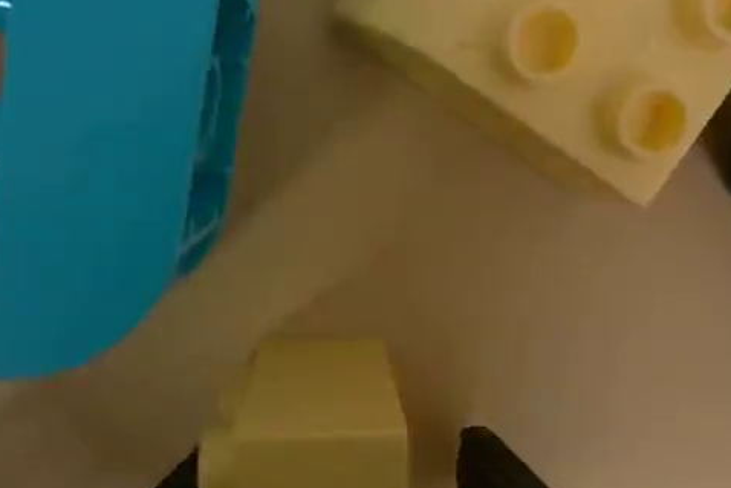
Is the yellow block seen at [320, 487] positioned less than 1.7 centimeters from the arm's fingertips?
Answer: No
